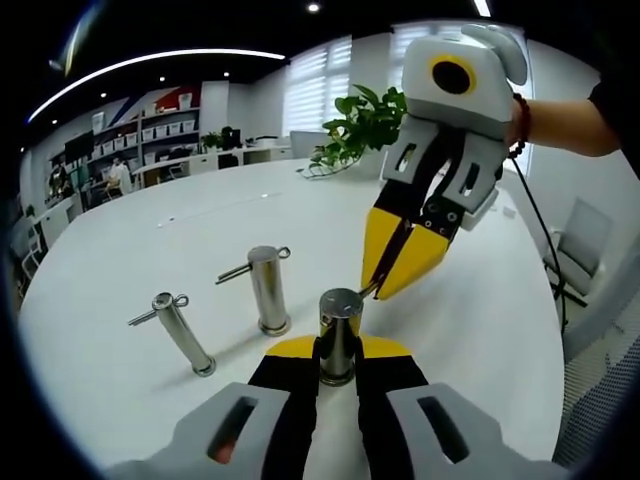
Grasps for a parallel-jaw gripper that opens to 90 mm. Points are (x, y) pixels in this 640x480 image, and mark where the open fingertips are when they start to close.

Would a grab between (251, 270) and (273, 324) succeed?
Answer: Yes

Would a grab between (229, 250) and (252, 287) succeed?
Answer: No

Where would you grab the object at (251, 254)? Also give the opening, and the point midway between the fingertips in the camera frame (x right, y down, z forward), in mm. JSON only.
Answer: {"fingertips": [[214, 309], [302, 279]], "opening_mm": 65, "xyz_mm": [-48, 34, 132]}

